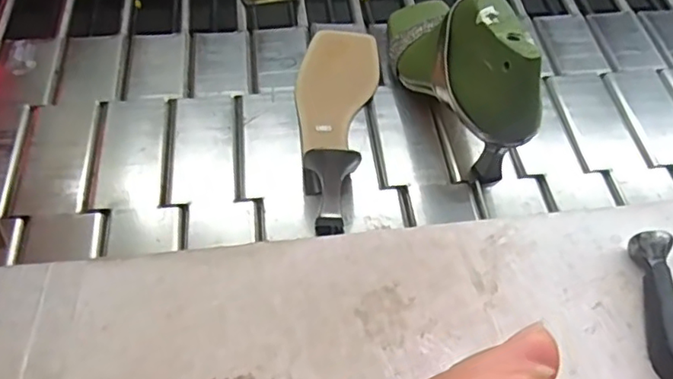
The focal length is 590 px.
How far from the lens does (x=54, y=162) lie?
523mm

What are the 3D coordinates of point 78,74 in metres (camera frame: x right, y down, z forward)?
(-0.257, -0.115, 0.587)

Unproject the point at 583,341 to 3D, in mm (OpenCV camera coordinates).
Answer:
(165, 102, 394)

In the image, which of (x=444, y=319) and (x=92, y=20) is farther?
(x=92, y=20)

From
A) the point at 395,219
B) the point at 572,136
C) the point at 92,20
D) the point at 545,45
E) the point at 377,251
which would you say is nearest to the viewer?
the point at 377,251

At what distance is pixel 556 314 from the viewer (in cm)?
40.4

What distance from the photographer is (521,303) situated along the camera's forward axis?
0.405 m

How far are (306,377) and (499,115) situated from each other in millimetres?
248

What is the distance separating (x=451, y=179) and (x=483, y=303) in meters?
0.154

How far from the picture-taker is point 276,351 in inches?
14.79

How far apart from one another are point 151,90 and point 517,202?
364 millimetres

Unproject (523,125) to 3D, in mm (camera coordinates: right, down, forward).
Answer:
(147, -50, 462)

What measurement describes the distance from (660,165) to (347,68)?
314mm

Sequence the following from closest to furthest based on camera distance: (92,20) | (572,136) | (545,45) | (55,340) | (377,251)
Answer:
(55,340), (377,251), (572,136), (545,45), (92,20)

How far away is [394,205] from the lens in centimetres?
51.5

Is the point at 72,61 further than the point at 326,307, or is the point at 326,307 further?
the point at 72,61

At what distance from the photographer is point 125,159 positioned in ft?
1.741

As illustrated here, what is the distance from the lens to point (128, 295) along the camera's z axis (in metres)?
0.394

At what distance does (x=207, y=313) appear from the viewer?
390 mm

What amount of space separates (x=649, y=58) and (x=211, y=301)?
53.6 centimetres

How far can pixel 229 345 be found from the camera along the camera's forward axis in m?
0.377

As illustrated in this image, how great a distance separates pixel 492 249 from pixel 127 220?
29.6 cm
